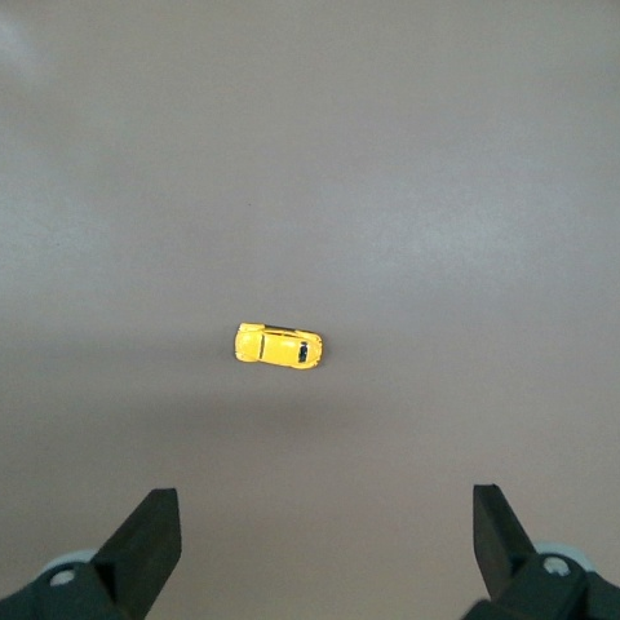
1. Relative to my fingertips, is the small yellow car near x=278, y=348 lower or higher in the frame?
Higher.
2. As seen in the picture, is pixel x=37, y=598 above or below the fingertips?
Below.
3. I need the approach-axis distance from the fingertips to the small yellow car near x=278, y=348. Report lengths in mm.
421mm.
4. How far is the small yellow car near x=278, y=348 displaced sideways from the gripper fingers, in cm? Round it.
8cm to the left.
